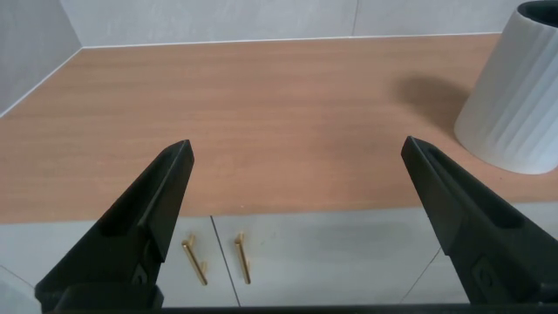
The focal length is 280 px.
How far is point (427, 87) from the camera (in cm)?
59.0
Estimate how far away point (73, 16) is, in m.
0.724
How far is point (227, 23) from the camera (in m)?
0.758
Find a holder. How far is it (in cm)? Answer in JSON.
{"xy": [514, 96], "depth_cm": 35.5}
